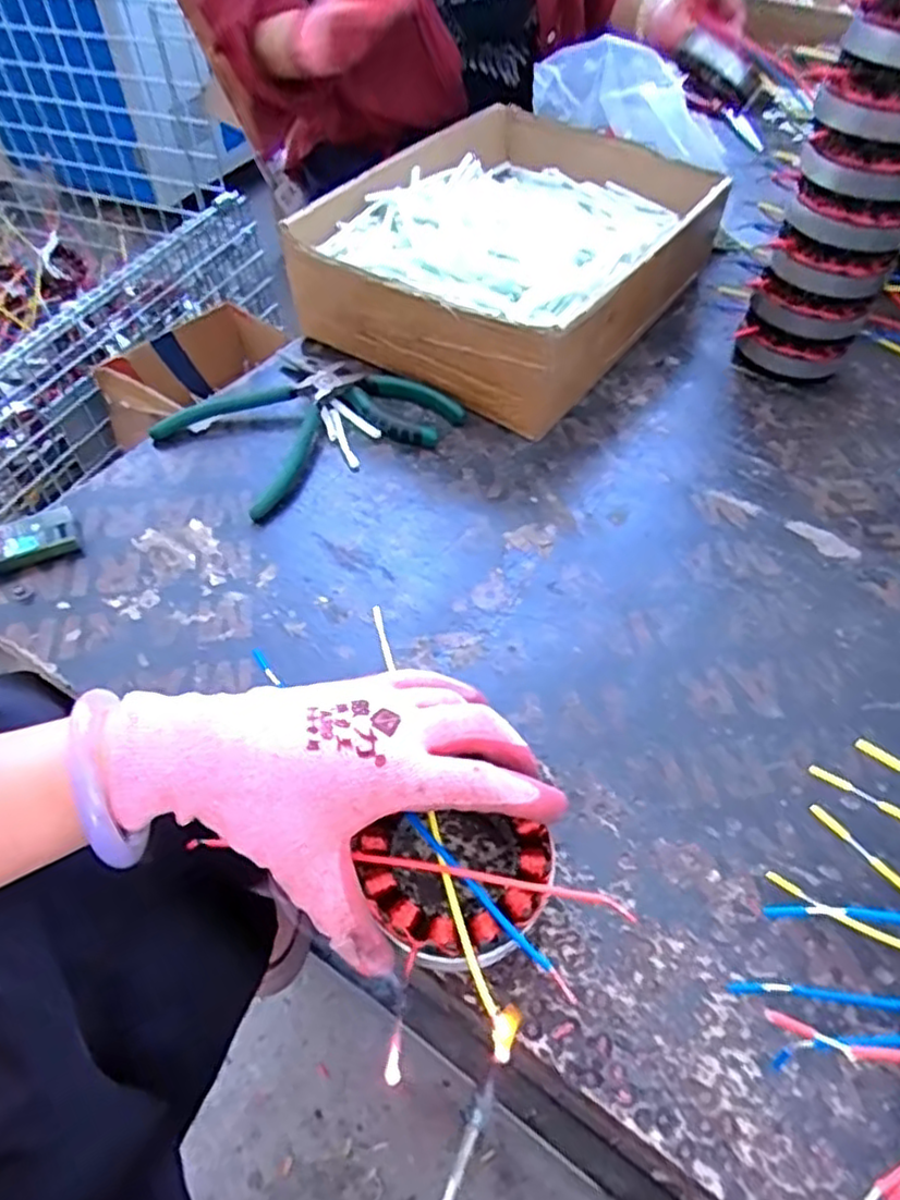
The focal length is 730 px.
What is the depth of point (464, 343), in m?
0.576
